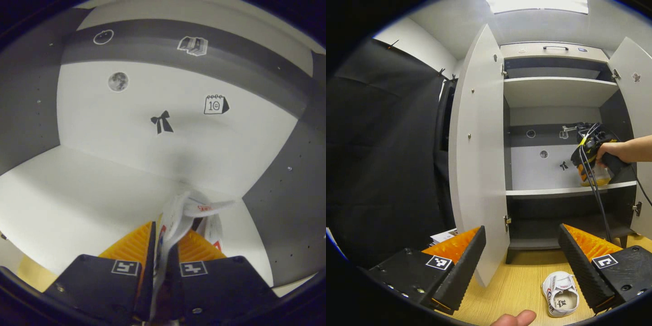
- What's the z-distance of the point at (411,154) from the camera? A rough figure will do. Tell me briefly.
- Close to 826 millimeters.
- What's the distance from my viewpoint to the point at (527,123)? A rough figure will do. Tell me briefly.
- Its depth is about 644 millimeters.
- Need depth of the point at (425,123) from the camera. A rough figure will do. Tell me briefly.
- I'd say 939 millimeters.
